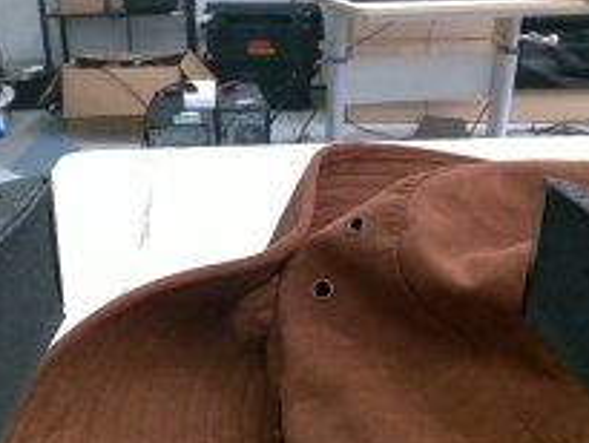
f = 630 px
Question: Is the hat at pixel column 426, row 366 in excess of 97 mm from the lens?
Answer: Yes.

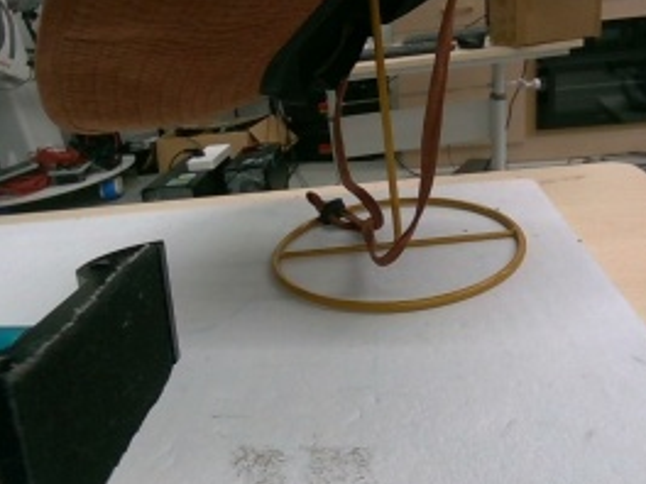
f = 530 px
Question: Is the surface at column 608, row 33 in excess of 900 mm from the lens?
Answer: Yes.

